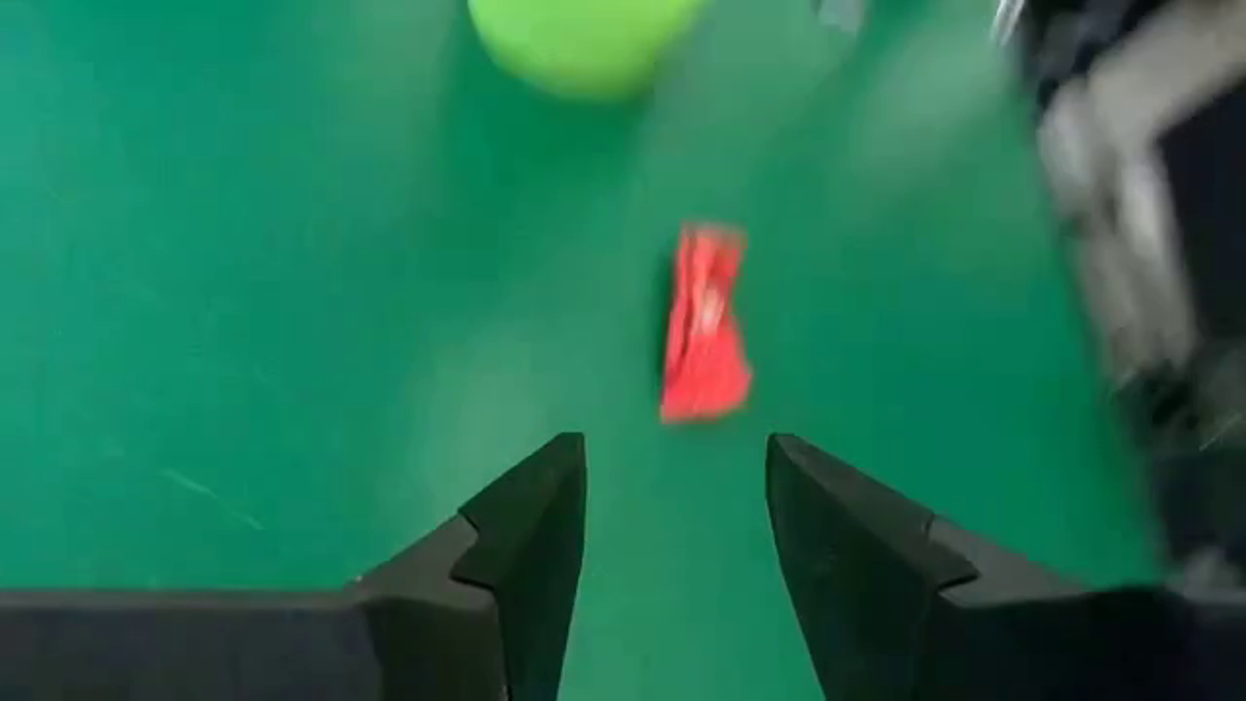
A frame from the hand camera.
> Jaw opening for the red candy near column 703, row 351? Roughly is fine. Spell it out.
Three centimetres.
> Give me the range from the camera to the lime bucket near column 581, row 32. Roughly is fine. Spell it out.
Twenty-eight centimetres.
